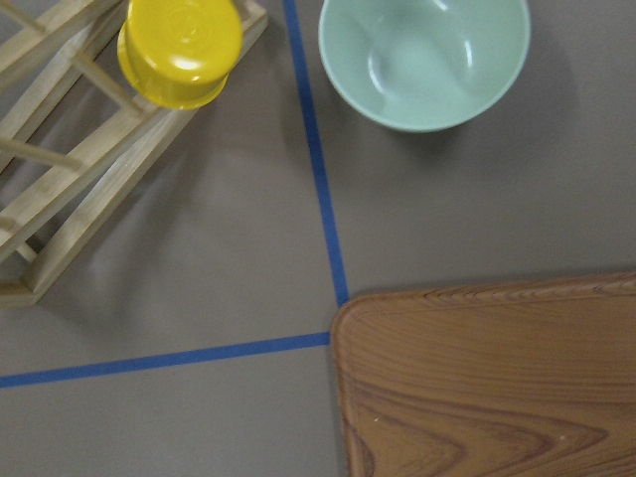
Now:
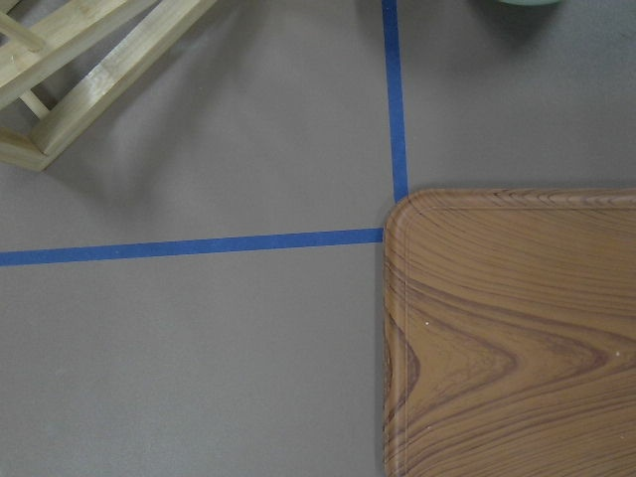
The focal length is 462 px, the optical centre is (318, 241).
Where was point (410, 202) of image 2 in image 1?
[349, 309]
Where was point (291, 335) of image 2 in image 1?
[258, 436]
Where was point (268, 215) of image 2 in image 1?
[228, 328]
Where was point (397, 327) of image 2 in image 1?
[349, 424]
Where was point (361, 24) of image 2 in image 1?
[292, 151]
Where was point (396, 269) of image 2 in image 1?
[342, 371]
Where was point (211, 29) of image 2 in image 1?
[165, 169]
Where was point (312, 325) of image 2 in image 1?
[275, 426]
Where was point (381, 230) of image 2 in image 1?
[328, 333]
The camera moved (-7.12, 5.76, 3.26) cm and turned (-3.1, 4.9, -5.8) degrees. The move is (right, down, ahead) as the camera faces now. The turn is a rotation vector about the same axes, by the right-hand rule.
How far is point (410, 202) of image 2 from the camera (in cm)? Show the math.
In image 1: (349, 309)
Lens distortion: small
With the camera's turn undone = (349, 309) rotated by (3.1, -4.9, 5.8) degrees = (304, 284)
Disparity in x = 304 − 410 = -106 px
Pixels from centre = 304 − 318 = -14 px
Depth = (focal length × move right − pixels from centre × move ahead) / disparity = (462 × (-7.12) − (-14) × 3.26) / (-106) = (-3289.44 − (-45.64)) / (-106) = -3243.8 / (-106) = 30.6 cm
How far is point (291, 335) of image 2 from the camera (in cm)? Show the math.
In image 1: (258, 436)
Lens distortion: small
With the camera's turn undone = (258, 436) rotated by (3.1, -4.9, 5.8) degrees = (201, 401)
Disparity in x = 201 − 291 = -90 px
Pixels from centre = 201 − 318 = -117 px
Depth = (focal length × move right − pixels from centre × move ahead) / disparity = (462 × (-7.12) − (-117) × 3.26) / (-90) = (-3289.44 − (-381.42)) / (-90) = -2908.02 / (-90) = 32.3 cm
